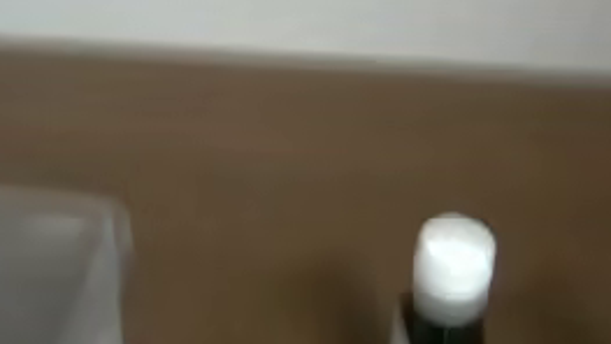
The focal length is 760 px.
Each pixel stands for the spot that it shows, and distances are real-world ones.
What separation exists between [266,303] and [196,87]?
0.790 ft

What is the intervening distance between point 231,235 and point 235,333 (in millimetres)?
77

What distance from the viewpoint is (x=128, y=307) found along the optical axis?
418 mm

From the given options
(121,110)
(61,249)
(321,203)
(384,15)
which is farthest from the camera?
(384,15)

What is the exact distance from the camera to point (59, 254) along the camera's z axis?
13.87 inches

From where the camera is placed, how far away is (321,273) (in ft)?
1.466

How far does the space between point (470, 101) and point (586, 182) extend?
115mm

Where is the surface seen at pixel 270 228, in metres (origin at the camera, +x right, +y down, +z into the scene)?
(-0.023, 0.035, 0.477)

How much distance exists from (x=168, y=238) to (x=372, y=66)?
10.42 inches

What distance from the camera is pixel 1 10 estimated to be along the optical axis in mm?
661

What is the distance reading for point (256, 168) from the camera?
525 mm

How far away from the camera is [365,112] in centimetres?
58.8

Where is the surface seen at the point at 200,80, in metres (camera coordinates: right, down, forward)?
(-0.088, -0.077, 0.620)

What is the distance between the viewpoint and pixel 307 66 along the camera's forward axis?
25.31 inches

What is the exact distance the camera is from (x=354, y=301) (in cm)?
43.2

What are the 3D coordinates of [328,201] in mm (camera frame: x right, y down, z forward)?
(14, 18, 500)

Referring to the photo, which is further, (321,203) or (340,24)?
(340,24)

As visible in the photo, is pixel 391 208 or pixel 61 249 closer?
pixel 61 249

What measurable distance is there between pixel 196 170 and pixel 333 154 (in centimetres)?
9.8

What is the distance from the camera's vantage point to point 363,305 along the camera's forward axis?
429 mm

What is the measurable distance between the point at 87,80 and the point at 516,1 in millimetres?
357

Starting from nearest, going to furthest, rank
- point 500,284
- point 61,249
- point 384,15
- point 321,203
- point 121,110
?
1. point 61,249
2. point 500,284
3. point 321,203
4. point 121,110
5. point 384,15
